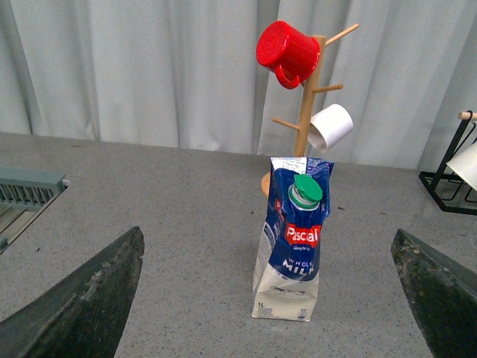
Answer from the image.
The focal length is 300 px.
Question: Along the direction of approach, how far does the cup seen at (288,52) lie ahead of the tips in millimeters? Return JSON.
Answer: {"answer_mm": 365}

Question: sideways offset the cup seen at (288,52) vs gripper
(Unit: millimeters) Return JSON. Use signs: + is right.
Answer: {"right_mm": 60}

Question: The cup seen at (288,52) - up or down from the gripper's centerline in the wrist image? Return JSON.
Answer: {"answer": "up"}

